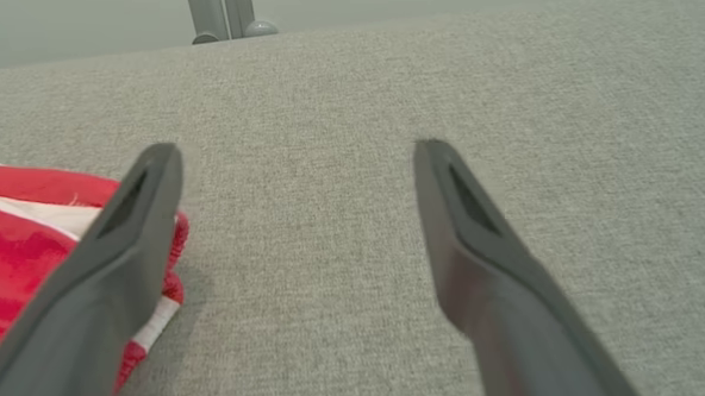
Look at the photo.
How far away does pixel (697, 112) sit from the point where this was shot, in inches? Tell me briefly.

Seen from the camera, pixel (697, 112) lies at a depth of 11.3in.

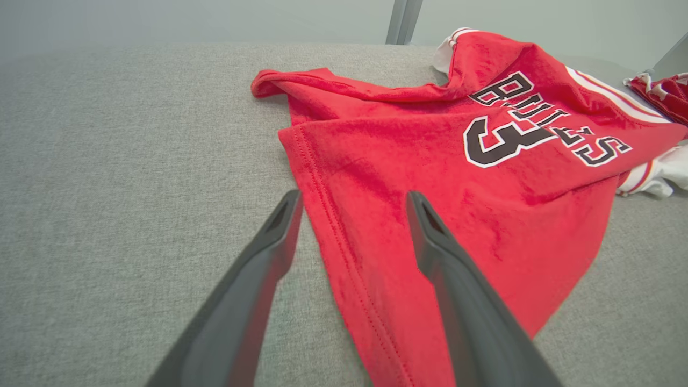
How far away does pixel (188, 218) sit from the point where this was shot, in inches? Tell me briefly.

Seen from the camera, pixel (188, 218) lies at a depth of 6.6in.

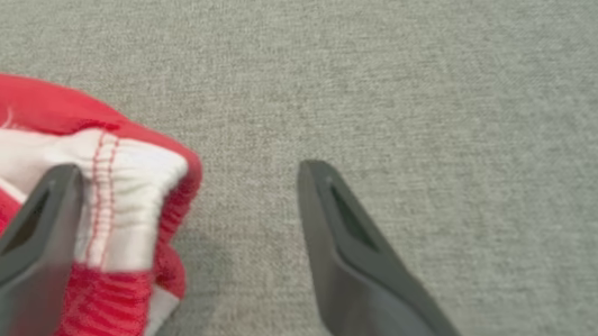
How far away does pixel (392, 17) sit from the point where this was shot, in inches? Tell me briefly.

Seen from the camera, pixel (392, 17) lies at a depth of 7.6in.

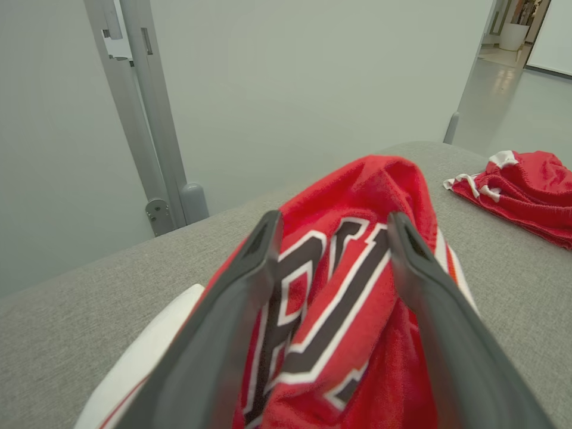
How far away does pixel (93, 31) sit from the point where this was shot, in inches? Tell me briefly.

Seen from the camera, pixel (93, 31) lies at a depth of 15.0in.

